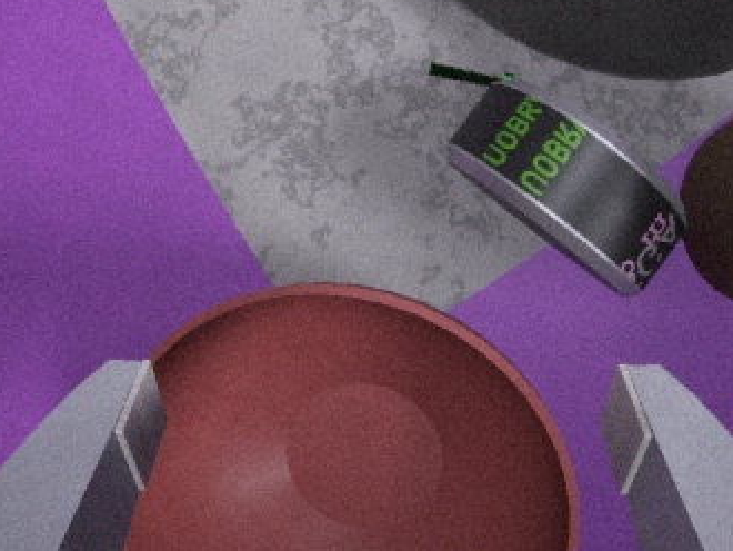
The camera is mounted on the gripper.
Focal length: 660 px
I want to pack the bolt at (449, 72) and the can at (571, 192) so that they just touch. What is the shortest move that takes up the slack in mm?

12

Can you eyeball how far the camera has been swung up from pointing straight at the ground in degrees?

11

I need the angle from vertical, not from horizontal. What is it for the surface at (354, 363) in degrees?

54

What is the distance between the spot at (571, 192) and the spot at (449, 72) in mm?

101

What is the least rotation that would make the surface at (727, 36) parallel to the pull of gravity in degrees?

61

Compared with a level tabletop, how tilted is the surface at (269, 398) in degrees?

37

